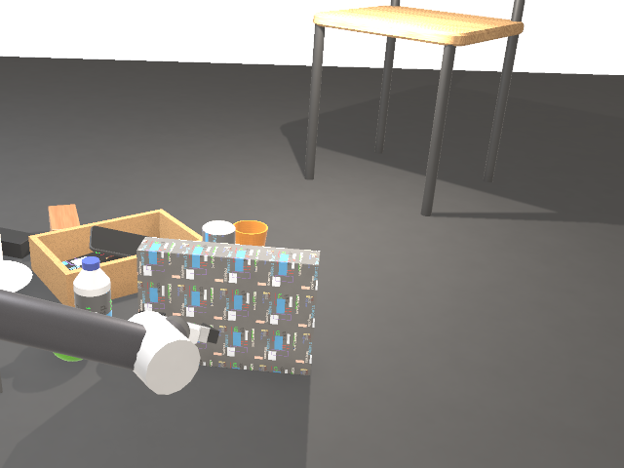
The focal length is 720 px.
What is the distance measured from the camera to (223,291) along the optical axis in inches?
44.22

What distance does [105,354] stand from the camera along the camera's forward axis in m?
0.869

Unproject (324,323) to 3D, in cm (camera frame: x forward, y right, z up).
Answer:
(133.7, 2.2, -16.6)

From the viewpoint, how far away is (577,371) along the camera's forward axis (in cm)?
125.1

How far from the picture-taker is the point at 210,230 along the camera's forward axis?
138.8 cm

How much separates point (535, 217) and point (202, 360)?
42.94 inches

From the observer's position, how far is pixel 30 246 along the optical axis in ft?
4.655

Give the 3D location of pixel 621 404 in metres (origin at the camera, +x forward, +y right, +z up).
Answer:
(1.175, 0.493, -0.272)

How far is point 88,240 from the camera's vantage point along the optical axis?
149.2 centimetres

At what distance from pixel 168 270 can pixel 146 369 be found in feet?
0.902

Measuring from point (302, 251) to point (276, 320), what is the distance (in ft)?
0.386

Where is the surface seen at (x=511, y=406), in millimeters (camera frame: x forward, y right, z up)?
(1147, 312, -270)

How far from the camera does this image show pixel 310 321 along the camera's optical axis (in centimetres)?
113.8

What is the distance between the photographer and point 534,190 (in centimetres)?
211.5

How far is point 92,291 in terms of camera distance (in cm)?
120.0

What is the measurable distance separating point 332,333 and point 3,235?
0.746 metres

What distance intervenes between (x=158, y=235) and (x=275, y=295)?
1.854 feet

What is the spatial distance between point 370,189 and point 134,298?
871mm
